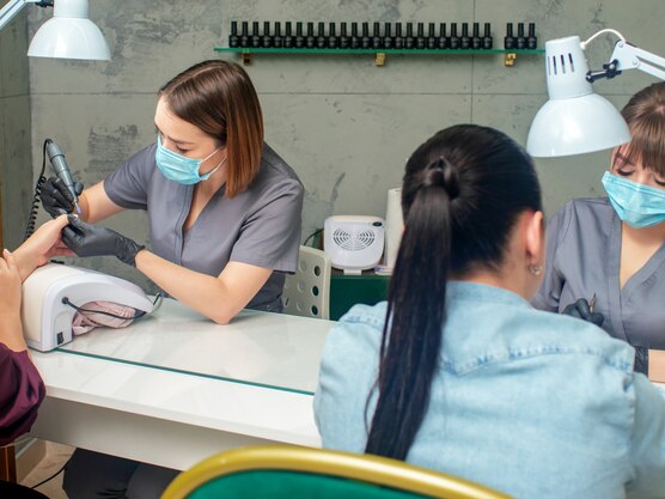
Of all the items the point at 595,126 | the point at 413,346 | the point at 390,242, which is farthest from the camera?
the point at 390,242

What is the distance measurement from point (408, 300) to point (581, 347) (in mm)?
225

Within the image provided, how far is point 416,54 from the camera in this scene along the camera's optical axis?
3651mm

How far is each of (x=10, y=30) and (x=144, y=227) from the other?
38.7 inches

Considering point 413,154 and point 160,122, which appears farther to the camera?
point 160,122

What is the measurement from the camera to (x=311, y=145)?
3758 millimetres

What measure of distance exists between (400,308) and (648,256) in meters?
1.08

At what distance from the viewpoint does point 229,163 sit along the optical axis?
2.20m

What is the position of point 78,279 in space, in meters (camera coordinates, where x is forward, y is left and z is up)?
(1.94, 0.57, -0.07)

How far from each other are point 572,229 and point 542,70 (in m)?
1.74

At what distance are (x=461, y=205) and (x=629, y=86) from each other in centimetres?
281

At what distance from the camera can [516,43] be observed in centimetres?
357

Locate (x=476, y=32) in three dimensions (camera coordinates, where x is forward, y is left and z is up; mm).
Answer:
(3554, -592, 889)

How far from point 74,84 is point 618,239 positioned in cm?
258

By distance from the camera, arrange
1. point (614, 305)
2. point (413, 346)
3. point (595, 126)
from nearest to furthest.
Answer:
point (413, 346) → point (595, 126) → point (614, 305)

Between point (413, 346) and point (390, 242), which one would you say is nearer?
point (413, 346)

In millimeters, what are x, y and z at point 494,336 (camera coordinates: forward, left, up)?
(1090, -204, -110)

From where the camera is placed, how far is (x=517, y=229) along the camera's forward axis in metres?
1.16

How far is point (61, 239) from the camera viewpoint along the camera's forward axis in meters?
2.06

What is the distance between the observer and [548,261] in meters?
2.09

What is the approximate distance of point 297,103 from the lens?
147 inches

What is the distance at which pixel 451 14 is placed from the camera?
3.62 meters

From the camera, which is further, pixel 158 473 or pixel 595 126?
pixel 158 473
